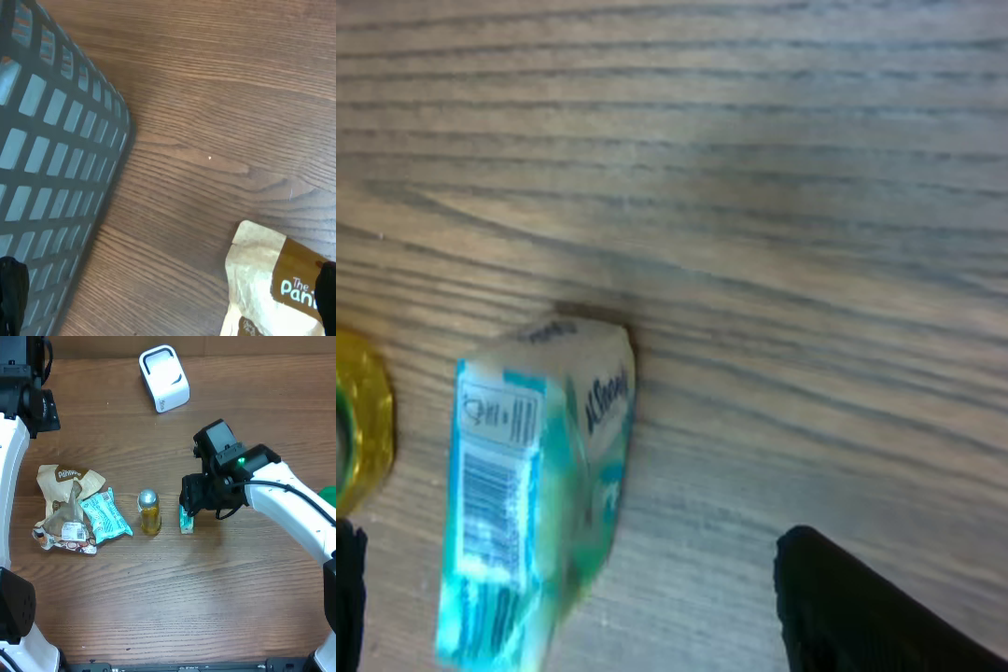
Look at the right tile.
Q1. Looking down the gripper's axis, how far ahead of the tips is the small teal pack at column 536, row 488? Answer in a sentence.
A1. The gripper's remaining advance to be level with the small teal pack at column 536, row 488 is 22 mm.

